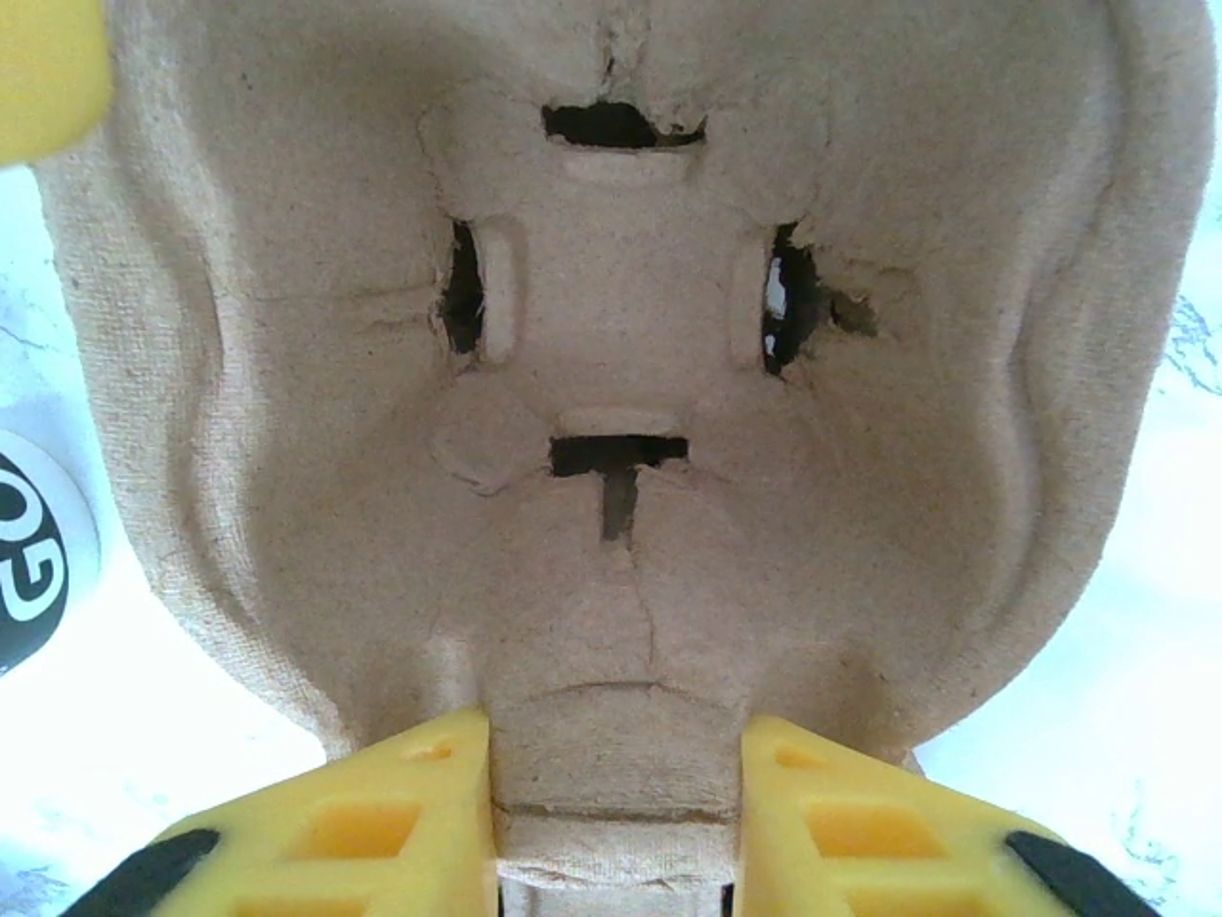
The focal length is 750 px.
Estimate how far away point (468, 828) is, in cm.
6.8
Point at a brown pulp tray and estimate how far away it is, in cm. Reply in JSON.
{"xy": [611, 383], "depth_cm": 11.4}
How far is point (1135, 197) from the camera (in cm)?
6.8
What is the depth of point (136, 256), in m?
0.07
